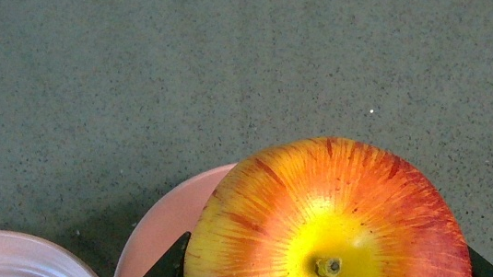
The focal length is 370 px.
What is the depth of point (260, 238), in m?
0.075
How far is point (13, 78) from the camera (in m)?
0.309
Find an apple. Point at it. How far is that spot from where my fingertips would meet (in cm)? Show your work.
Where the fingertips would meet: pixel (308, 237), depth ≈ 10.2 cm
Apple: pixel (328, 265), depth ≈ 7.5 cm
Ahead = object depth - fingertip depth = 7.5 - 10.2 = -2.7 cm
Right of the fingertips ≈ 0.2 cm
Down from the fingertips ≈ 0.0 cm
Distance = sqrt(ahead^2 + right^2 + down^2) = sqrt((-2.7)^2 + 0.2^2 + 0.0^2) = 2.7 cm
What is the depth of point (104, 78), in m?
0.314
